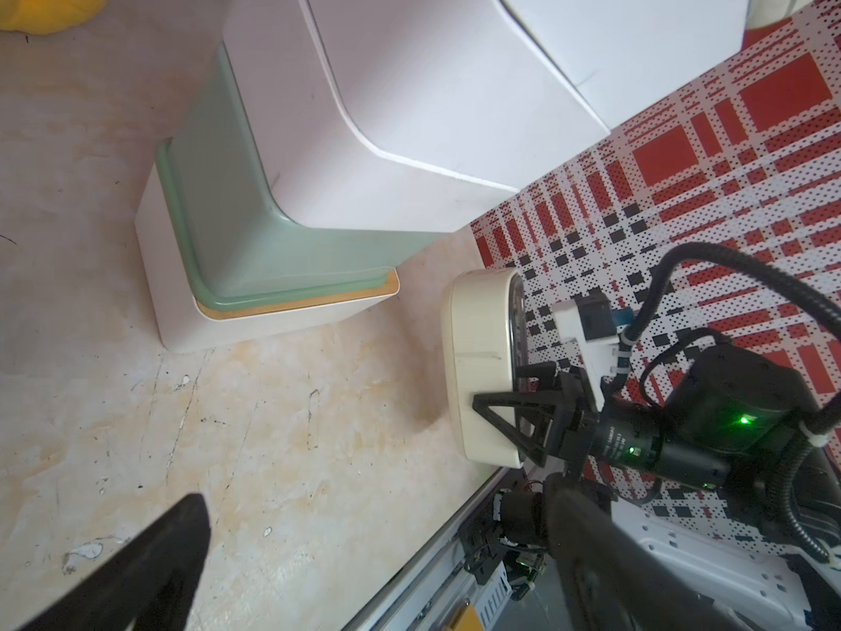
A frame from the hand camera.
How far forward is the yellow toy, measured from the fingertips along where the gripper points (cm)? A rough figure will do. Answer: 29
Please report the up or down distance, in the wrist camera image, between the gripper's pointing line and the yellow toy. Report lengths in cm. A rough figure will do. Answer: 15 up
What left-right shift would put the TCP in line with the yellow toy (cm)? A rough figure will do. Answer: 27 to the left
